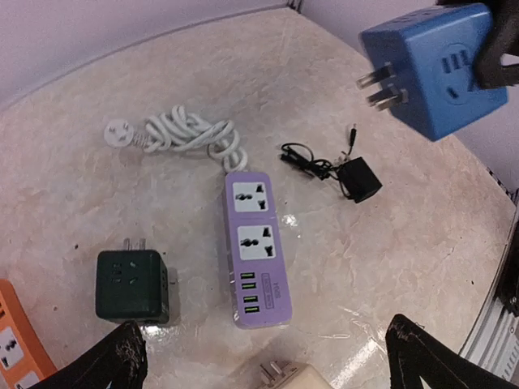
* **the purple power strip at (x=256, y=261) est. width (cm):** 5
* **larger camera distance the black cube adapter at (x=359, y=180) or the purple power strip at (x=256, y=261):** black cube adapter
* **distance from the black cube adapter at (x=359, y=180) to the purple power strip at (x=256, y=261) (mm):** 167
